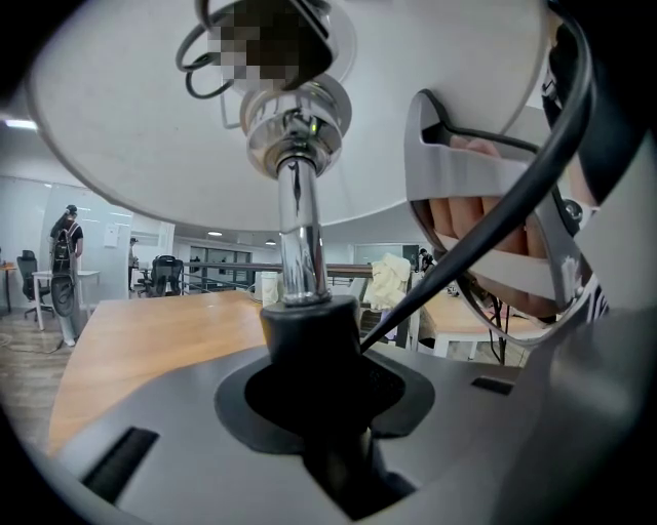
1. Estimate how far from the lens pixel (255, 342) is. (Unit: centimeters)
38.6
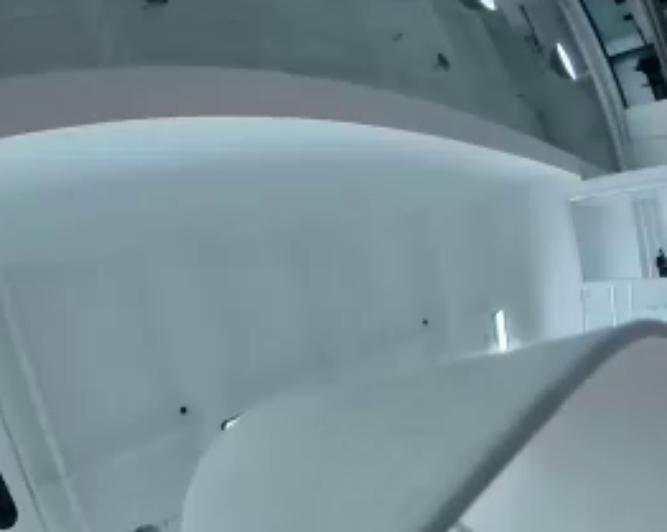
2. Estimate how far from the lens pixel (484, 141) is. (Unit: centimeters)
265.0
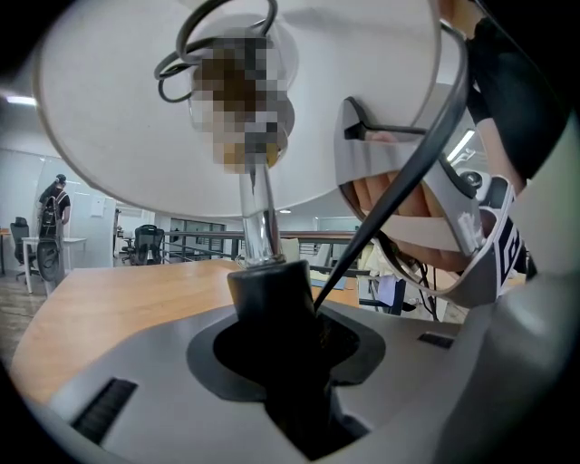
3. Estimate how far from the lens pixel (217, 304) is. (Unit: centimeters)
32.8
